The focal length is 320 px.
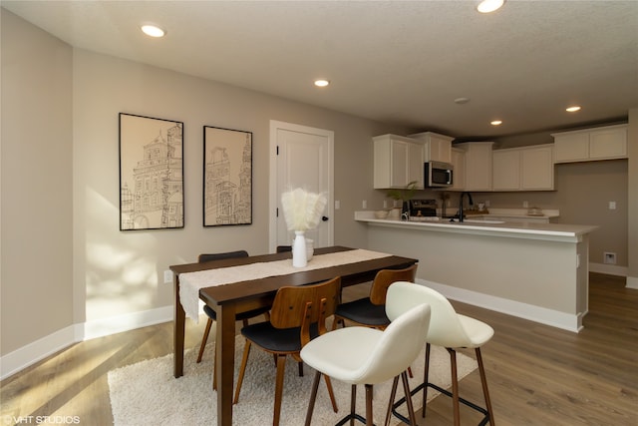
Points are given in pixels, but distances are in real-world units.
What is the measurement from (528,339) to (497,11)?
100 inches

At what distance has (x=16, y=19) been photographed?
7.04ft

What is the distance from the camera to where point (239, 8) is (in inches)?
79.9

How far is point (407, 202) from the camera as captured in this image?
17.1ft

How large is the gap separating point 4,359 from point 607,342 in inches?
177

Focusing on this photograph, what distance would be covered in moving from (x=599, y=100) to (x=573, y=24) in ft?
7.39

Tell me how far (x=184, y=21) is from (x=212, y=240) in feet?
6.45

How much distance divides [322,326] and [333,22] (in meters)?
1.97

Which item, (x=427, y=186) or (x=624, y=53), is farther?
(x=427, y=186)

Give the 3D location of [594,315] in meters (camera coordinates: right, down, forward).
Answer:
(2.80, 1.04, 3.26)

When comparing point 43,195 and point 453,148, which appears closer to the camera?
point 43,195

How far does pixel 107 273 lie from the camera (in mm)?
2773

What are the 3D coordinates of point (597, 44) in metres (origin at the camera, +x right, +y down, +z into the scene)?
(2.14, -1.29, 2.46)

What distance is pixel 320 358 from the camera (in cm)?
128

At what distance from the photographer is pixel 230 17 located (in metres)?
2.13

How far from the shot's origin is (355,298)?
12.5 feet

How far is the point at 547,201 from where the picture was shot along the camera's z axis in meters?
5.69

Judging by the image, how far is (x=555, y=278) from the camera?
3.01m

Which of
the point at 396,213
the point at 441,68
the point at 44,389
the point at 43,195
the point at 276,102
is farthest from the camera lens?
the point at 396,213

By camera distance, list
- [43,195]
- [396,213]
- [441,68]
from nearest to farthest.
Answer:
[43,195]
[441,68]
[396,213]

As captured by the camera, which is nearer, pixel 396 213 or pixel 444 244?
pixel 444 244

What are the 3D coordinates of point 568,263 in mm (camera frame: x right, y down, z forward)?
(2278, 464, 2920)

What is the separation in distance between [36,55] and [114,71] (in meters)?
0.53
